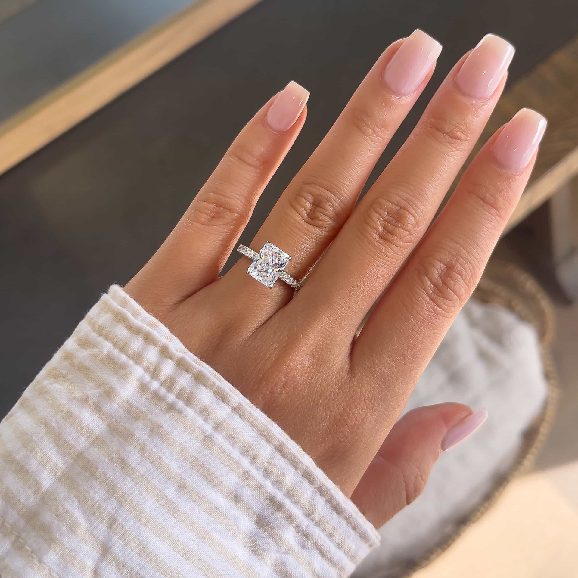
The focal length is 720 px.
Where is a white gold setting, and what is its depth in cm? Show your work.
Position in the image: (268, 265)
Endpoints: (239, 245), (299, 286)
Size in pixels = √((299 − 239)² + (286 − 245)²) = 73 px
Physical size ≈ 1.9 cm
Distance from the camera = focal length × physical size ÷ size in pixels = 720 × 1.9 ÷ 73 = 18.7 cm
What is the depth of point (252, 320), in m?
0.187
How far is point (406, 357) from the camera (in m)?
0.186
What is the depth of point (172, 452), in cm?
16.2
